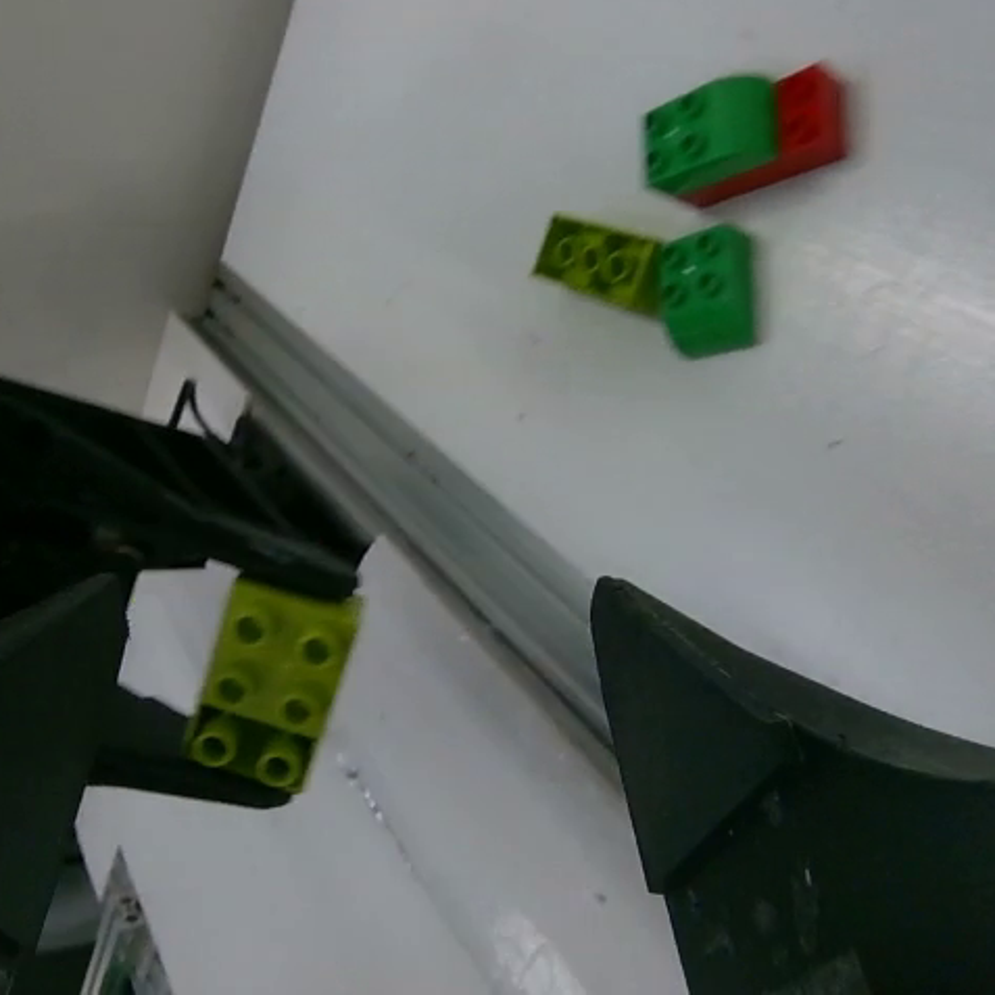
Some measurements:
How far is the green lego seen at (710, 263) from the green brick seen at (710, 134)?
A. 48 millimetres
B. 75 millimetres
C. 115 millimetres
A
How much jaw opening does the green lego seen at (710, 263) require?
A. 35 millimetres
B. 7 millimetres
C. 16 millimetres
A
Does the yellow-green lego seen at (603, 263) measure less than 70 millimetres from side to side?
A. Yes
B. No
A
